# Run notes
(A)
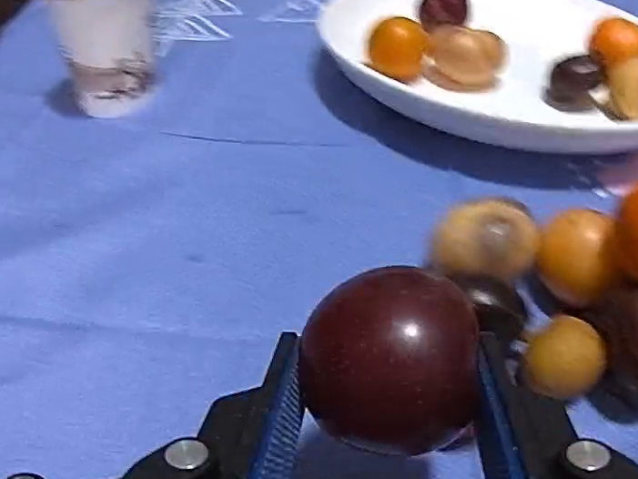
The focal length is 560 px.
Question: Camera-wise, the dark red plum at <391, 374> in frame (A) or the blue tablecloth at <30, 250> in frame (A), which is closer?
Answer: The dark red plum.

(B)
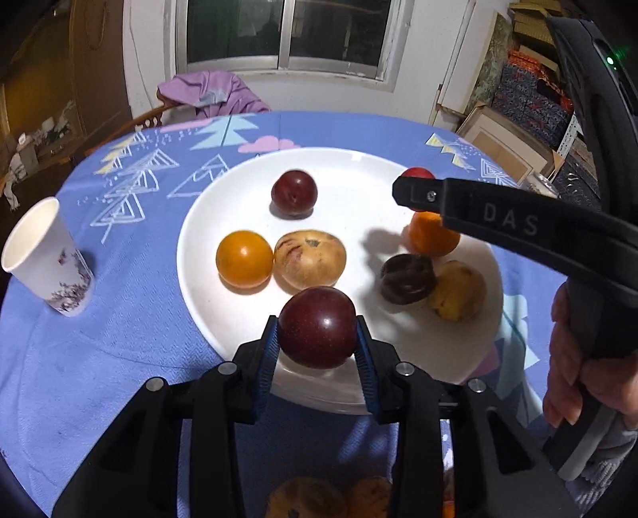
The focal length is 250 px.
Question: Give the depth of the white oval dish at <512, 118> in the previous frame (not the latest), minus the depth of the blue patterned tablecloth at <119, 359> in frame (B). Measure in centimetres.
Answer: 12.5 centimetres.

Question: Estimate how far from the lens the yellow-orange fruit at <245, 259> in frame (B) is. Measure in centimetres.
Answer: Approx. 14.1 centimetres.

